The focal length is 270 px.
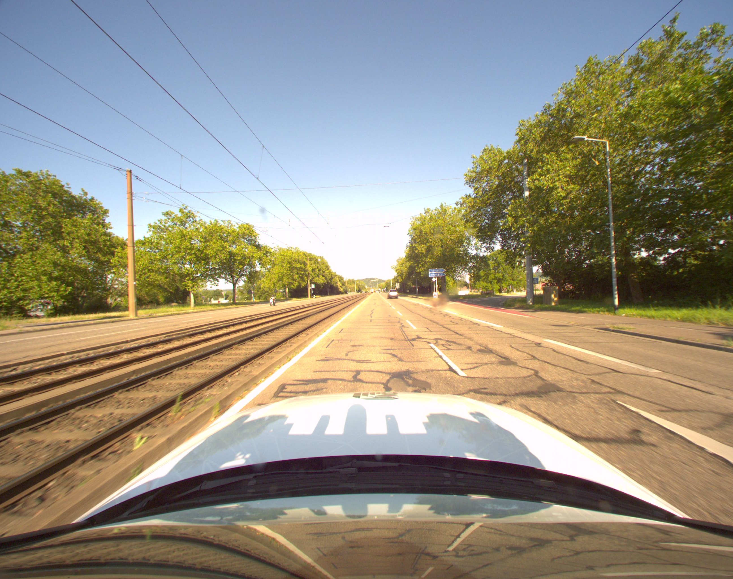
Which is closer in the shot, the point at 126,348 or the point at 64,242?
the point at 126,348

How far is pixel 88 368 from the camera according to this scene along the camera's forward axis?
6.71m

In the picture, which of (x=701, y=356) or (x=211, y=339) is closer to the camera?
(x=701, y=356)

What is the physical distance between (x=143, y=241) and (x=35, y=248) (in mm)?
15381

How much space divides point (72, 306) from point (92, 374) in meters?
48.6

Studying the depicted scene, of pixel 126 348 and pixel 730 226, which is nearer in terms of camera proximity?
pixel 126 348

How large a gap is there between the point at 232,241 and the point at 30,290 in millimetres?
20362

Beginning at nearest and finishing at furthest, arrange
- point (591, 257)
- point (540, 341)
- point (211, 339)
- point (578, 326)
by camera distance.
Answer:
point (540, 341) → point (211, 339) → point (578, 326) → point (591, 257)

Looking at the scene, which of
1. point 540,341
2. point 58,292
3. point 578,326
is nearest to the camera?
point 540,341

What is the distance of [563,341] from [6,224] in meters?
50.1

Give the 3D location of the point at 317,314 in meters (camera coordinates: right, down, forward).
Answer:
(-4.09, 1.98, 20.72)

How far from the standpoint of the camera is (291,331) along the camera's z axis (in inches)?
473

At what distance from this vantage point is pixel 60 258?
1137 inches

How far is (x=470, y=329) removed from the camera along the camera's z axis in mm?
10397

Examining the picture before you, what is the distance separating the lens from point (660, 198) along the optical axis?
44.4 feet

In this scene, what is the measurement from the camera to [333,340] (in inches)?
334

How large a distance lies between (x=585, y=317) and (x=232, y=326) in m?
17.5

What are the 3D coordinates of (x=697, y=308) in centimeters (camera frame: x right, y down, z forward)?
(1439, 90, 1212)

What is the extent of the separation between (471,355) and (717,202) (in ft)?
45.3

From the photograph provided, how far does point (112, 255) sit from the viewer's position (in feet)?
117

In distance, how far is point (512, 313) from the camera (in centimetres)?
1759

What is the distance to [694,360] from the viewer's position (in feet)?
18.4

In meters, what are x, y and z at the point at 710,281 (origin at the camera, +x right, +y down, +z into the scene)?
(18.82, -0.33, 15.22)
